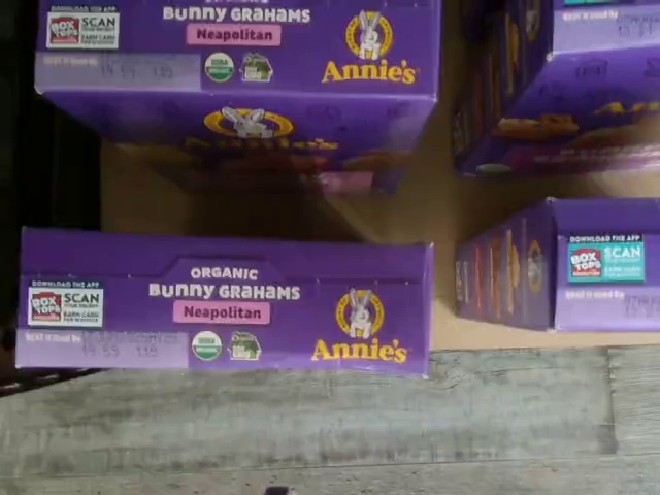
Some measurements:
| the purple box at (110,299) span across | 4.3 cm |
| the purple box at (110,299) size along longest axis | 13.6 cm |
